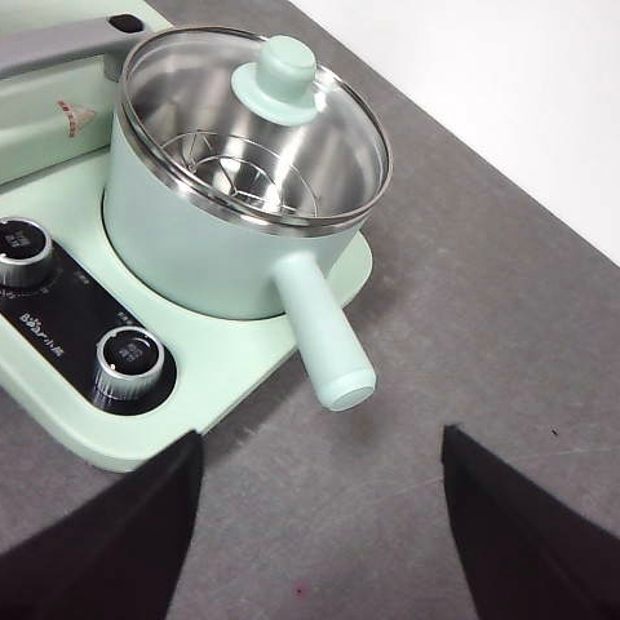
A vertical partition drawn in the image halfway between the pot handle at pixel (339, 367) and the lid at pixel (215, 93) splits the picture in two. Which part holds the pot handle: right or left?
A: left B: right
B: right
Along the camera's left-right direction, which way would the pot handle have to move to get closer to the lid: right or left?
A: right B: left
B: left
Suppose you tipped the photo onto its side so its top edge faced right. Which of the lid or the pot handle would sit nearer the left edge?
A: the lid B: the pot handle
B: the pot handle
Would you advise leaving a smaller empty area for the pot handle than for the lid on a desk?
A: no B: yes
B: yes
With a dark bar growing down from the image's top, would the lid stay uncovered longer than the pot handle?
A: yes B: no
B: no
